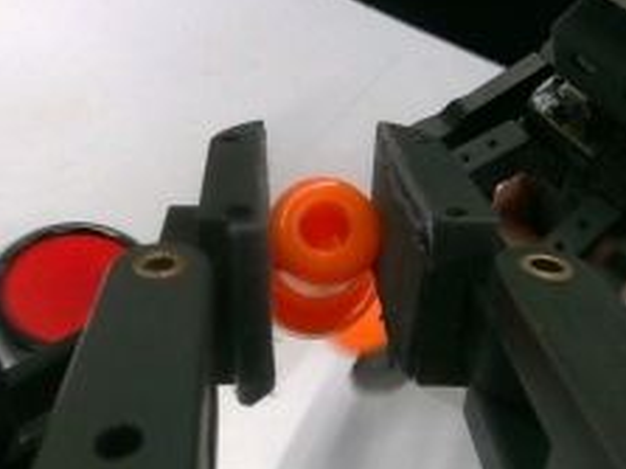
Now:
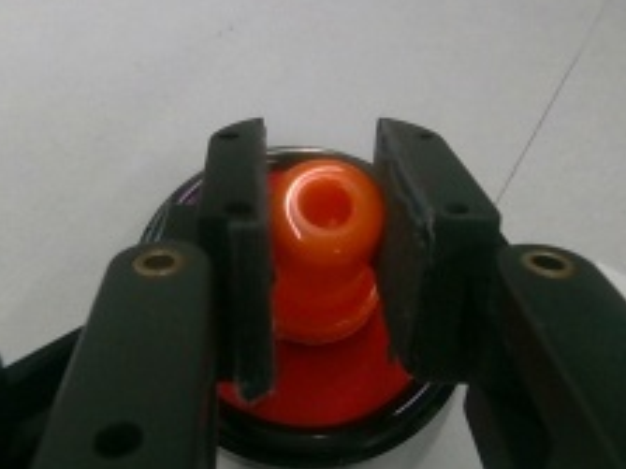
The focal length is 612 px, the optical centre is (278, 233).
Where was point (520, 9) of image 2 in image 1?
hidden
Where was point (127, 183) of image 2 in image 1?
out of view
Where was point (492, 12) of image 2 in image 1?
hidden
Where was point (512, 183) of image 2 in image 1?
hidden
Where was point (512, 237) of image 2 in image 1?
hidden
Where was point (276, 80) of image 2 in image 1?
[88, 194]
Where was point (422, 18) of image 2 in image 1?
[180, 169]
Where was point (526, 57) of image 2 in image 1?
hidden
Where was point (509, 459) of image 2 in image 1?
on the gripper
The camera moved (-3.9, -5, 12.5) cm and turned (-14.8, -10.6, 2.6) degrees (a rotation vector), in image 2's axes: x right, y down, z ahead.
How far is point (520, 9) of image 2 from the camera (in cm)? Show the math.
Match in image 1: hidden, so can't triangulate
Estimated depth ≈ 18.3 cm
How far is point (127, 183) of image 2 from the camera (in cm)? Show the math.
Match in image 1: out of view, so can't triangulate
Estimated depth ≈ 14.4 cm
